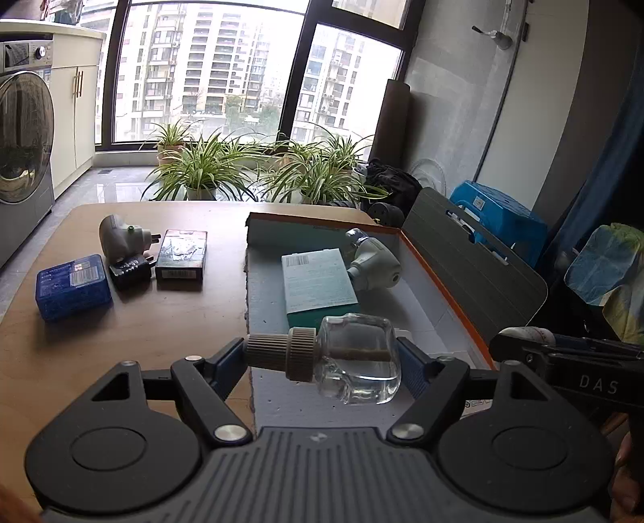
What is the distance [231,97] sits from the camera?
1573mm

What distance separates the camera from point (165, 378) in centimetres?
8.6

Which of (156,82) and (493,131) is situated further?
(156,82)

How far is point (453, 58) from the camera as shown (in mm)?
1248

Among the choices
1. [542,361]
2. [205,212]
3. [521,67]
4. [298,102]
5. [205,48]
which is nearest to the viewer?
[542,361]

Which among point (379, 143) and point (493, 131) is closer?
point (493, 131)

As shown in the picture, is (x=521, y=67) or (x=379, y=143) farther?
(x=379, y=143)

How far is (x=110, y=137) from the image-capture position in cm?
141.9

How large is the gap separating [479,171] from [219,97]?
5.062 feet

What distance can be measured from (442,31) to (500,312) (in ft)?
5.62

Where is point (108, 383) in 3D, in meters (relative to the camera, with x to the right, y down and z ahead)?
(-0.065, 0.033, 0.071)

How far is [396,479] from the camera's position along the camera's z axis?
4.5cm

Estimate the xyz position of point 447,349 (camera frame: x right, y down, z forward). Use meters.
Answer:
(0.146, 0.086, 0.320)

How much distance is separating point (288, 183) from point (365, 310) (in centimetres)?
95.0

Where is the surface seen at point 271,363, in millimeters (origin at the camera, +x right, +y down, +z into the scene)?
(-22, 40, 130)

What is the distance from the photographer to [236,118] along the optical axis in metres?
1.67

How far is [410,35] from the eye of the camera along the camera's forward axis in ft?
4.88

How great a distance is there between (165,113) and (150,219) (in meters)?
1.59

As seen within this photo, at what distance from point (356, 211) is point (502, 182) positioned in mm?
904

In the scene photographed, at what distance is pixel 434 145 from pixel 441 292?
1.46 metres

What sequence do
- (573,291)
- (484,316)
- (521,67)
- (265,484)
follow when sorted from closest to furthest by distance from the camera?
1. (265,484)
2. (573,291)
3. (484,316)
4. (521,67)

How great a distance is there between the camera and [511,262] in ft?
2.17

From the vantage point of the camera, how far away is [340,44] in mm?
1504
